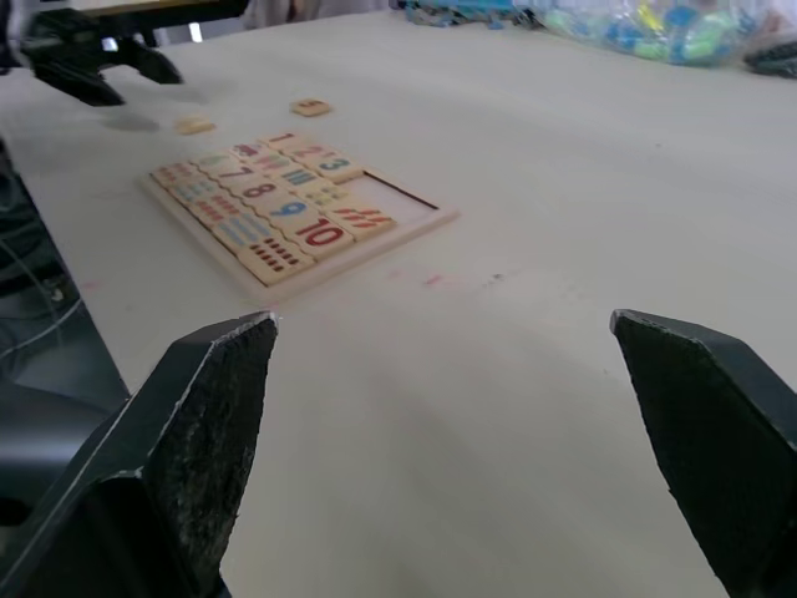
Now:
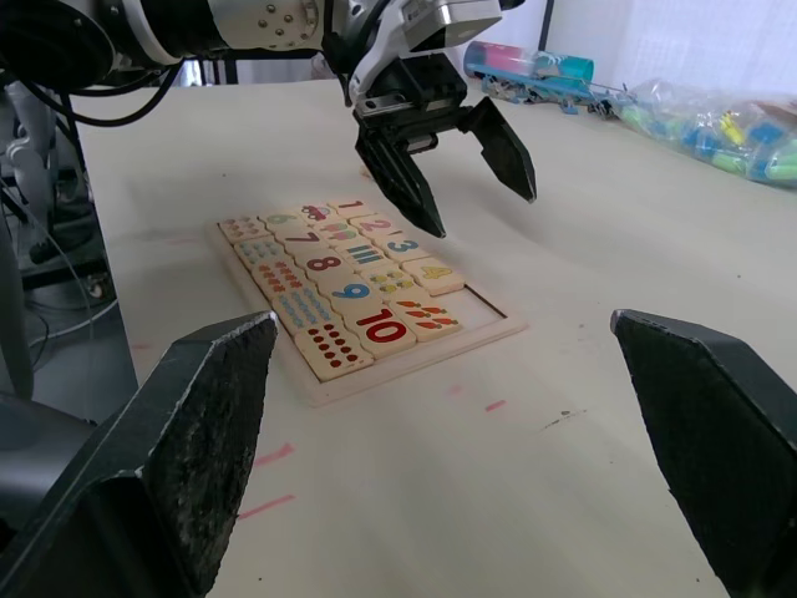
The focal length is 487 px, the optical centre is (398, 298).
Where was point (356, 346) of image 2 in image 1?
[297, 252]
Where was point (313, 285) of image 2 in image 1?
[250, 210]
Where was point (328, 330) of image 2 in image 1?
[268, 244]
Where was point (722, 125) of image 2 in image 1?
[639, 13]
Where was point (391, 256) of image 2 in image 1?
[324, 174]
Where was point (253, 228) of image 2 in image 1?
[186, 172]
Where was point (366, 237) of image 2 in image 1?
[299, 162]
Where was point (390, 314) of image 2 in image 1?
[327, 222]
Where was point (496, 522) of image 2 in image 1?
[436, 368]
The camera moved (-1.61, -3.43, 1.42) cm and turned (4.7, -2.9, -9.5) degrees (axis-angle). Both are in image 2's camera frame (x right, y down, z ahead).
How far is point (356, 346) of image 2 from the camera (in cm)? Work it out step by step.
Match in image 1: (297, 252)
Lens distortion: small
Corrected for the turn = (297, 252) rotated by (-4.7, 2.9, 9.5) degrees = (328, 278)
Disparity in y = 278 - 346 = -68 px
Pixels from centre = 278 - 298 = -20 px
Depth = (focal length × move down - pixels from centre × move ahead) / disparity = (487 × (-3.43) - (-20) × 1.42) / (-68) = (-1670.41 - (-28.4)) / (-68) = -1642.01 / (-68) = 24.1 cm
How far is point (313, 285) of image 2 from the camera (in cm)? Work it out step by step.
Match in image 1: (250, 210)
Lens distortion: small
Corrected for the turn = (250, 210) rotated by (-4.7, 2.9, 9.5) degrees = (291, 231)
Disparity in y = 231 - 285 = -54 px
Pixels from centre = 231 - 298 = -67 px
Depth = (focal length × move down - pixels from centre × move ahead) / disparity = (487 × (-3.43) - (-67) × 1.42) / (-54) = (-1670.41 - (-95.14)) / (-54) = -1575.27 / (-54) = 29.2 cm
